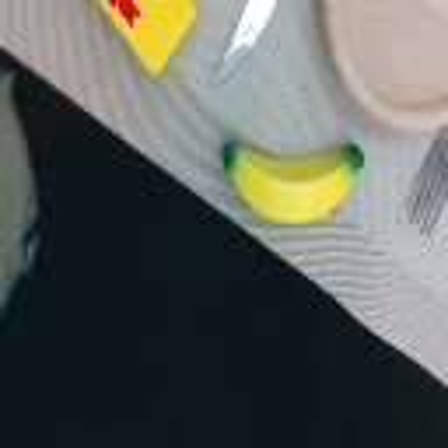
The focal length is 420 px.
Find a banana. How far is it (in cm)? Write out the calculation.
Position in the image: (292, 180)
Edges: (235, 183), (347, 186)
Size in the image = √((347 − 235)² + (186 − 183)²) = 112 px
True size ≈ 7.3 cm
Depth = focal length × true size / size in the image = 420 × 7.3 / 112 = 27.4 cm
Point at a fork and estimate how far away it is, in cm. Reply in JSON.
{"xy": [428, 176], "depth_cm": 29.0}
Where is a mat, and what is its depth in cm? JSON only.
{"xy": [176, 124], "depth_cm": 27.7}
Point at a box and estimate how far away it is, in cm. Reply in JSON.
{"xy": [145, 26], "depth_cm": 24.9}
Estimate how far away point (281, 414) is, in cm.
34.7
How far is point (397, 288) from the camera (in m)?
0.315
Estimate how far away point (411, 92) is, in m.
0.268
